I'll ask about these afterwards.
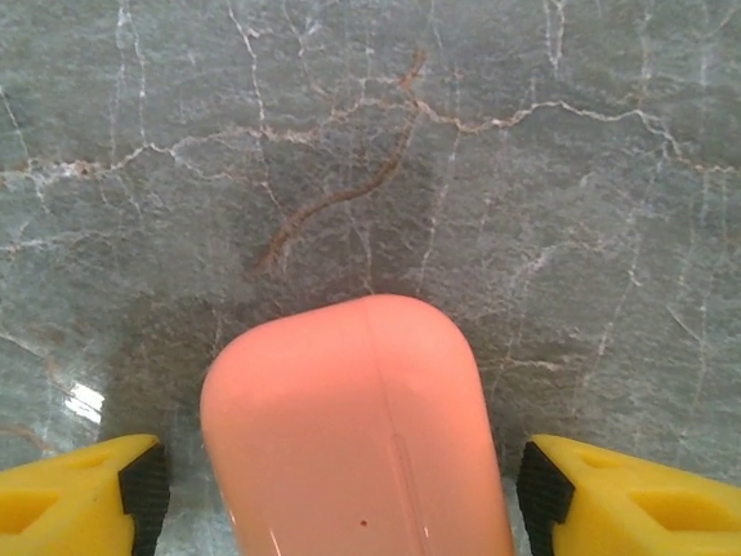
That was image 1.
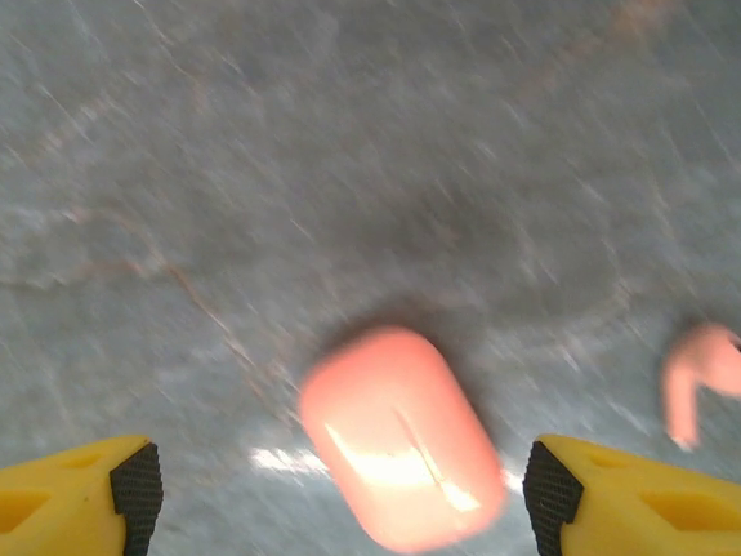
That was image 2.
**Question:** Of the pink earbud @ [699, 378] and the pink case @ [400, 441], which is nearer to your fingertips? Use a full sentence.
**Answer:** From the fingertips, the nearer of the pink earbud @ [699, 378] and the pink case @ [400, 441] is the pink case.

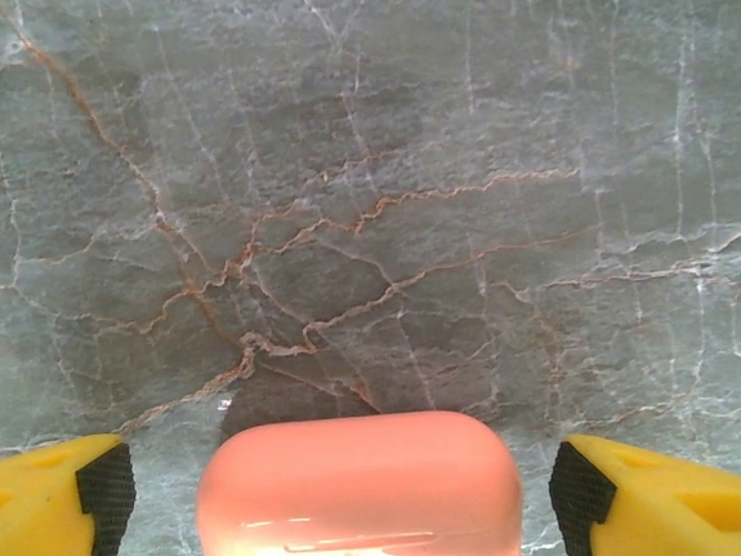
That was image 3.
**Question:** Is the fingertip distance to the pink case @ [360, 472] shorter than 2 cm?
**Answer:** yes

